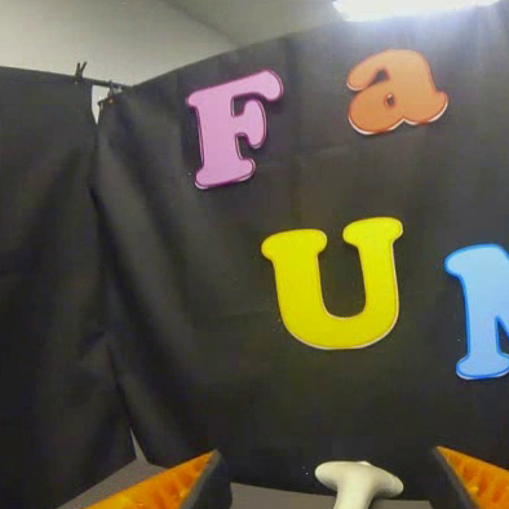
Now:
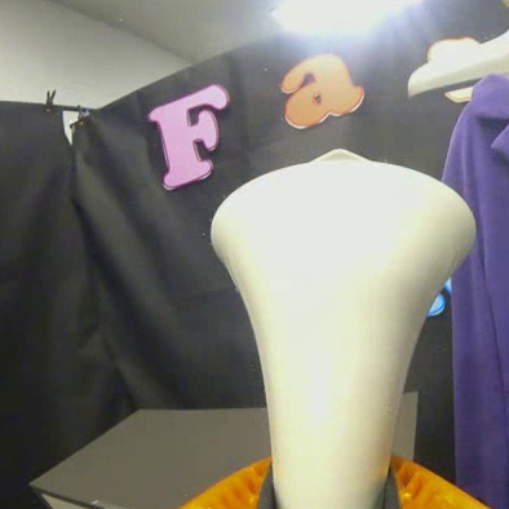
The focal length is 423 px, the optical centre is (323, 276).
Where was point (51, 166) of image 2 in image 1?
[69, 147]
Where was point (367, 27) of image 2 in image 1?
[452, 25]
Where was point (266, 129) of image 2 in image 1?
[324, 131]
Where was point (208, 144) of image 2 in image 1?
[253, 140]
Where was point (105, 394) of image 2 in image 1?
[102, 412]
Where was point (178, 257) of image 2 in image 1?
[204, 268]
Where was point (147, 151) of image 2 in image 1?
[181, 141]
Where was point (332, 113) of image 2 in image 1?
[407, 120]
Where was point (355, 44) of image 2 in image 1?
[438, 43]
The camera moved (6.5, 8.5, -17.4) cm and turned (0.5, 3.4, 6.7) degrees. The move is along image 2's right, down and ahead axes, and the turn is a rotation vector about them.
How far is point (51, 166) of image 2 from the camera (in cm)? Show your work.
In image 1: (69, 147)
Lens distortion: too large to triangulate
Depth by eye: about 107.5 cm
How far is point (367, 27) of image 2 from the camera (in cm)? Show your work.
In image 1: (452, 25)
Lens distortion: too large to triangulate
Depth by eye: about 99.4 cm
